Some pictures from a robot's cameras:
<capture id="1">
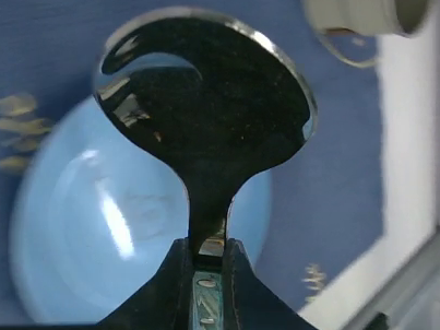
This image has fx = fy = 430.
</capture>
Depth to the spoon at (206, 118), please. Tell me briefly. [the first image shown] Estimated at 0.117 metres.
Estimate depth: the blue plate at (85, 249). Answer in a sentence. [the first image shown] It's 0.277 metres away.
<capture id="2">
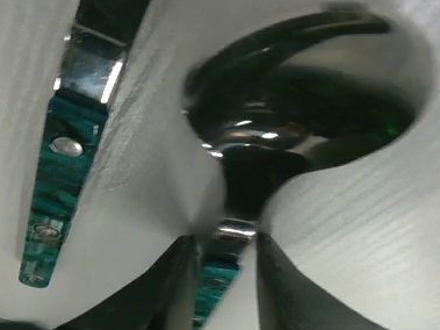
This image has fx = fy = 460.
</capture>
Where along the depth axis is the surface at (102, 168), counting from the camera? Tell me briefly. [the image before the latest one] 0.275 metres or so.
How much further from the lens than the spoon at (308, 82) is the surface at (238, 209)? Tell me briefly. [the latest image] Just about 0.038 metres.
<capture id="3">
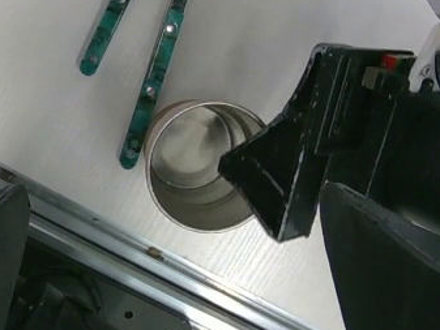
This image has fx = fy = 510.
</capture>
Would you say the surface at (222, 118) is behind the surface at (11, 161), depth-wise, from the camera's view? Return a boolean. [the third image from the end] False
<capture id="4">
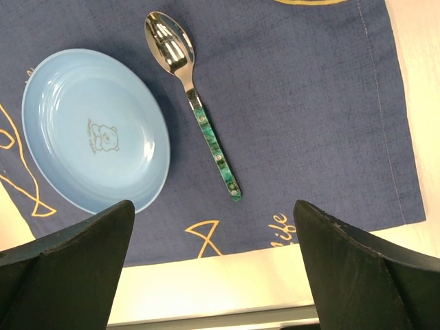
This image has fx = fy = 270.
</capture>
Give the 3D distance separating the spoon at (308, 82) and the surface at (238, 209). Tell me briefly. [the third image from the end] Approximately 0.050 metres.
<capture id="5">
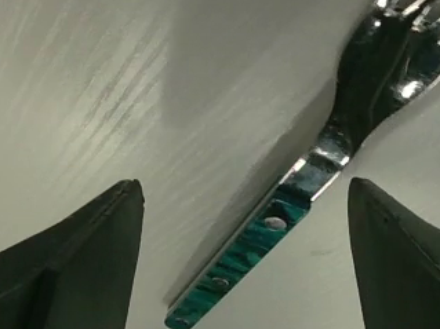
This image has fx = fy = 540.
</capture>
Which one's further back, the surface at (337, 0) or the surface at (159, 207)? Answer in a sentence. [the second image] The surface at (159, 207) is farther.
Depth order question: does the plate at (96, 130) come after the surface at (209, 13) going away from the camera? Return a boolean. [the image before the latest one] True
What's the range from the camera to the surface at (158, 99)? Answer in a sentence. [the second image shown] It's 0.098 metres away.
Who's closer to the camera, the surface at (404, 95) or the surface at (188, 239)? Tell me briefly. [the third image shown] the surface at (404, 95)
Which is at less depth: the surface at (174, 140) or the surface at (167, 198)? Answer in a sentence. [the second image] Pretty sure it's the surface at (174, 140).
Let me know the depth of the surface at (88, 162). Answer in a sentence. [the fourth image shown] It's about 0.352 metres away.
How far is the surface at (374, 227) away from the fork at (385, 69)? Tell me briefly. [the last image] Approximately 0.036 metres.
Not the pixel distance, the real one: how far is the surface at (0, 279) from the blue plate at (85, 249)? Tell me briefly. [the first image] About 0.054 metres, straight-line.
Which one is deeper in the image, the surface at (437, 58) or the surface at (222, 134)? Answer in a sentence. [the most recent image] My answer is the surface at (222, 134).
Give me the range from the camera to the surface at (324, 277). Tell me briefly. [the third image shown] 0.416 metres, roughly.
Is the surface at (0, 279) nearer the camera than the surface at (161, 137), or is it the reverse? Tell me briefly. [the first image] The surface at (161, 137).
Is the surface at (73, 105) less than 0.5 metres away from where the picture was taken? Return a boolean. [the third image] True
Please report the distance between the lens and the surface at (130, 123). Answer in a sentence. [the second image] It's roughly 0.105 metres from the lens.
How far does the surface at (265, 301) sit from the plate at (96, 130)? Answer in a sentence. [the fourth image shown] That's roughly 0.319 metres.
